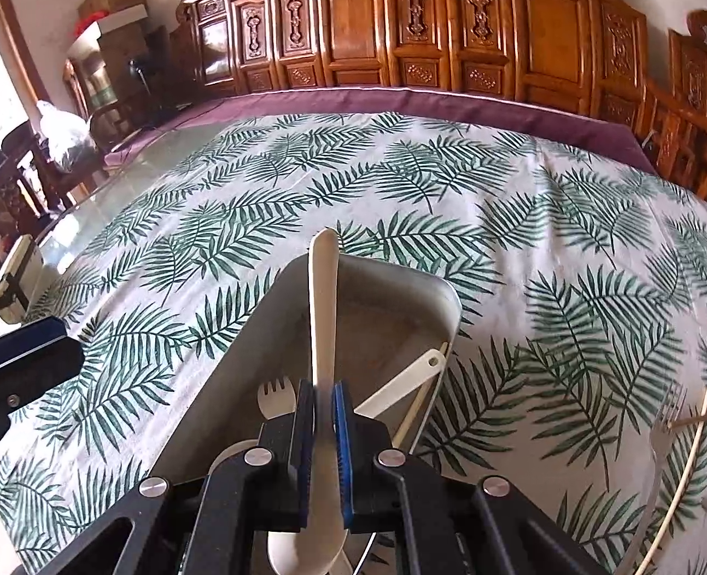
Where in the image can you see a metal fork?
(664,433)

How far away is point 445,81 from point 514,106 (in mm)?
267

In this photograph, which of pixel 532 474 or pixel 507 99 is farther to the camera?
pixel 507 99

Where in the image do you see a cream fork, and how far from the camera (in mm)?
(276,394), 203 mm

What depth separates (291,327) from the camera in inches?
9.68

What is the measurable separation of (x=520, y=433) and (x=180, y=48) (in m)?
2.00

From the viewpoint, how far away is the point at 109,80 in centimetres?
111.6

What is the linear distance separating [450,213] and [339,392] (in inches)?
10.71

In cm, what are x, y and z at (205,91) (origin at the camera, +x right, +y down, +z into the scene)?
(-71.5, -100.9, 137.2)

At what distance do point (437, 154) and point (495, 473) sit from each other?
0.39m

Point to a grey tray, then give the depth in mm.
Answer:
[434,290], 212 mm

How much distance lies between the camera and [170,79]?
1339mm

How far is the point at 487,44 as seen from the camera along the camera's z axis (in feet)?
2.70

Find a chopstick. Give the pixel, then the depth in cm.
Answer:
(421, 397), 20.8 cm

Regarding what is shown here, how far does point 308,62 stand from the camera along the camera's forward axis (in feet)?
3.66

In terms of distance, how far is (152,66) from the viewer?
3.839 ft

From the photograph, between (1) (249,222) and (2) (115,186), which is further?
(2) (115,186)

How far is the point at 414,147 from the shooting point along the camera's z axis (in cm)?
44.3

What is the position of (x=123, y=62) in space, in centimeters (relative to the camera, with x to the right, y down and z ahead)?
(-112.6, -119.4, 112.8)

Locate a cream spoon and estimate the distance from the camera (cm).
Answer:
(322,323), 13.3 cm

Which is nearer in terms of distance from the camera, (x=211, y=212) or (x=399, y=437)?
(x=399, y=437)

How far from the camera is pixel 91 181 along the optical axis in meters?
1.27
